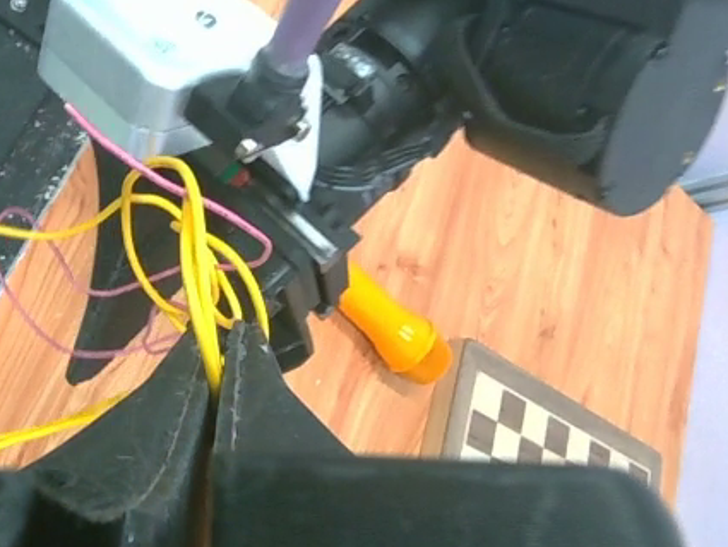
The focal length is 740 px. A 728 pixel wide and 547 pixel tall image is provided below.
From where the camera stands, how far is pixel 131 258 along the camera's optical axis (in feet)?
0.79

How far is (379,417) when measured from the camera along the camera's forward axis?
23.41 inches

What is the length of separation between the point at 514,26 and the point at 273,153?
0.08 meters

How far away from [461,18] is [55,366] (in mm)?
324

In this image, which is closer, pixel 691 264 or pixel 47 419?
pixel 47 419

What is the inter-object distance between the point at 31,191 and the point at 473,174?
16.42 inches

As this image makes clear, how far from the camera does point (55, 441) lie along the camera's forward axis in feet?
1.40

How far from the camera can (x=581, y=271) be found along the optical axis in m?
0.80

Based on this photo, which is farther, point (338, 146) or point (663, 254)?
point (663, 254)

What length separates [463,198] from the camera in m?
0.70

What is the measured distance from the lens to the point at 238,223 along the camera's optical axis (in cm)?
22.0

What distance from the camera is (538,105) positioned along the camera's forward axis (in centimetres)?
21.7

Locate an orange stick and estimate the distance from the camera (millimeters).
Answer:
(391, 335), 568 millimeters

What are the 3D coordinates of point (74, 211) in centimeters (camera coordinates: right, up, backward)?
(-18.8, 4.0, -45.5)

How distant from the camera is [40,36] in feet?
1.47

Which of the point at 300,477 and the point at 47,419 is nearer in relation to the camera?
the point at 300,477

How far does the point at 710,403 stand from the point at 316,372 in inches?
20.18

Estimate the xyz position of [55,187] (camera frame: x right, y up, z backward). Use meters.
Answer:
(-0.199, 0.055, -0.450)
